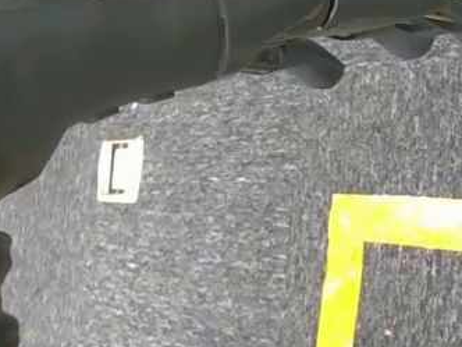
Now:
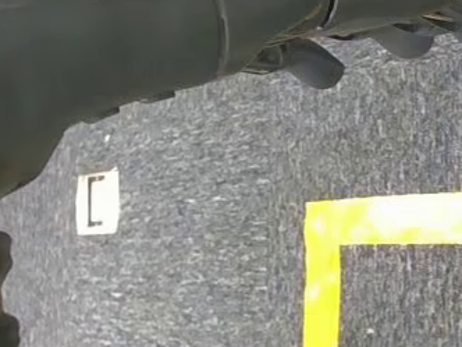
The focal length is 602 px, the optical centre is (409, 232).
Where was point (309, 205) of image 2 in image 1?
[336, 197]
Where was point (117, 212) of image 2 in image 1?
[139, 182]
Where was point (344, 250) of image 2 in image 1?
[368, 247]
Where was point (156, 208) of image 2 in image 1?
[178, 182]
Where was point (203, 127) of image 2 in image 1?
[233, 105]
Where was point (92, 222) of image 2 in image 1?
[113, 189]
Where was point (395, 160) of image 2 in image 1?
[429, 161]
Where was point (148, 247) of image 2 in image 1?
[167, 221]
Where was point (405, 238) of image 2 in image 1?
[432, 243]
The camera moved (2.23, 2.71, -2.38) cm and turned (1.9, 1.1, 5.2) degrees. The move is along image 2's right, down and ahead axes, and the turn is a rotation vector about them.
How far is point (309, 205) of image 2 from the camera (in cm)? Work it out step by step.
In image 1: (336, 197)
Lens distortion: small
With the camera's turn undone = (336, 197) rotated by (-1.9, -1.1, -5.2) degrees = (322, 224)
Parallax in y = 224 - 205 = 19 px
Pixels from centre = 224 - 232 = -8 px
Depth = (focal length * move down - pixels from centre * move ahead) / parallax = (602 * 2.71 - (-8) * (-2.38)) / 19 = (1631.42 - 19.04) / 19 = 1612.38 / 19 = 84.9 cm
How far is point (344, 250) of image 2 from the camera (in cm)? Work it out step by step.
In image 1: (368, 247)
Lens distortion: small
With the camera's turn undone = (368, 247) rotated by (-1.9, -1.1, -5.2) degrees = (359, 271)
Parallax in y = 271 - 250 = 21 px
Pixels from centre = 271 - 232 = 39 px
Depth = (focal length * move down - pixels from centre * move ahead) / parallax = (602 * 2.71 - 39 * (-2.38)) / 21 = (1631.42 - (-92.82)) / 21 = 1724.24 / 21 = 82.1 cm
